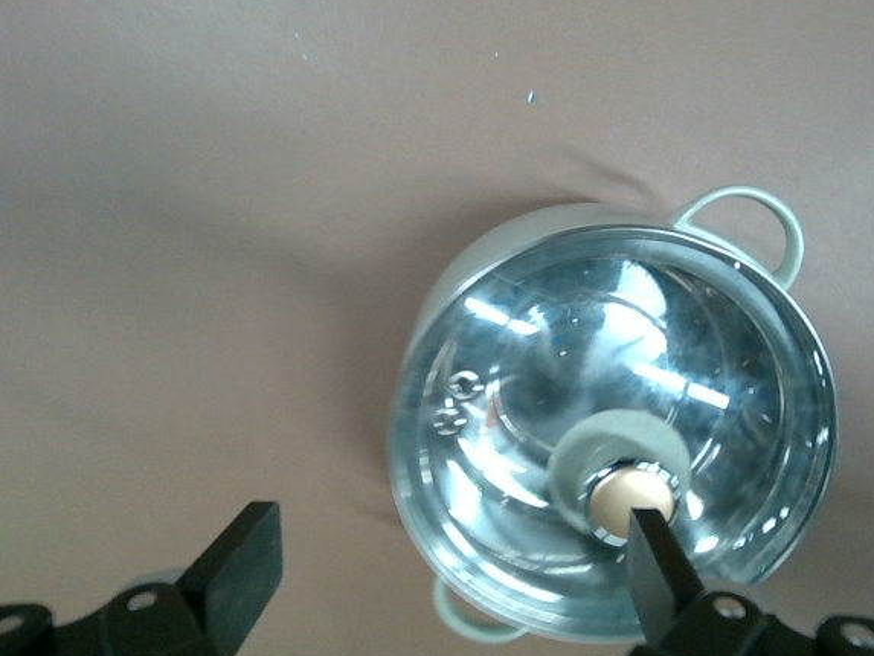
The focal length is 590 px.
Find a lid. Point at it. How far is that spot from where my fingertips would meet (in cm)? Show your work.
Where the fingertips would meet: at (455, 538), depth ≈ 16.4 cm
Lid: at (618, 362), depth ≈ 39.0 cm
Forward = object depth - fingertip depth = 39.0 - 16.4 = 22.6 cm
Right of the fingertips ≈ 9.3 cm
Down from the fingertips ≈ -3.1 cm
Total distance = √(forward² + right² + down²) = √(22.6² + 9.3² + (-3.1)²) = 24.6 cm
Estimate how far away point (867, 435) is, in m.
0.454
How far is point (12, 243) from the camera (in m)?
0.424
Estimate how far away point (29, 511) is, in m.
0.471
